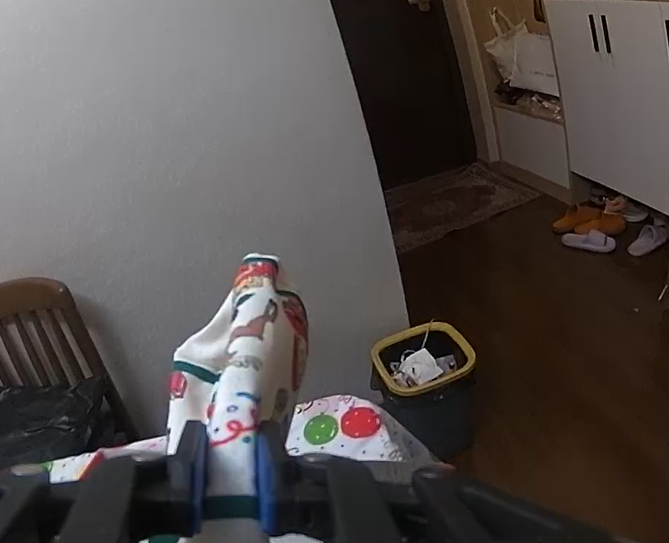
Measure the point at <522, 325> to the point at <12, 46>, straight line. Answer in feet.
About 5.5 feet

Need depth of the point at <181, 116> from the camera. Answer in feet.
About 3.5 feet

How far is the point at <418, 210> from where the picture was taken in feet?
About 8.8 feet

